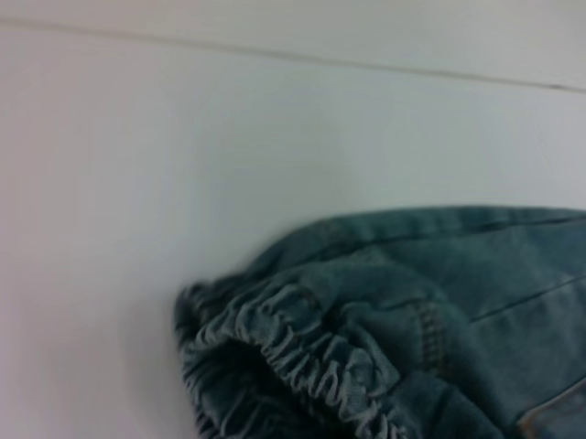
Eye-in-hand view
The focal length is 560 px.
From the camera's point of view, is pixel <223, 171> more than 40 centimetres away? no
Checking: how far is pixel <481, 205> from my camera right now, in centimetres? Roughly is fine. approx. 38 centimetres
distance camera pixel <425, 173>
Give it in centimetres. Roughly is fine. approx. 38 centimetres
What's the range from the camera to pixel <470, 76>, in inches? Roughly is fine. approx. 18 inches
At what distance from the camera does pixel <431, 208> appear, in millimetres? approx. 357 millimetres
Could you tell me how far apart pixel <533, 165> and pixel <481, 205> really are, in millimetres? approx. 85 millimetres
